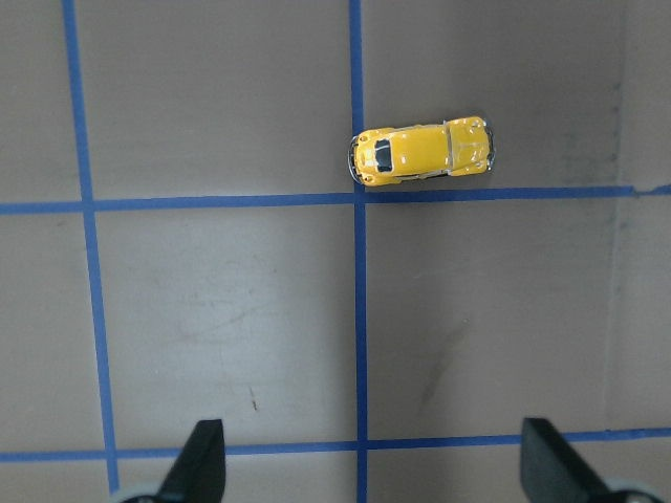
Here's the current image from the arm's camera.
So how far away from us is the spot at x=268, y=138 in this picture? No need to be exact.
about 43 centimeters

The spot at x=372, y=319 is how far from the camera? No need to be exact.
about 46 centimeters

From the camera, how far is the spot at x=223, y=397? No need to be exact.
about 46 centimeters

Distance, the spot at x=372, y=319 to the spot at x=223, y=397? No need to be exact.
about 16 centimeters

Depth reading at the spot at x=605, y=206? No need to be exact.
about 45 centimeters

Based on this photo, what's the distance between the spot at x=605, y=206 and the spot at x=55, y=346? No need to be exact.
about 53 centimeters

Need depth of the spot at x=55, y=346 from the camera. No need to be exact.
about 45 centimeters

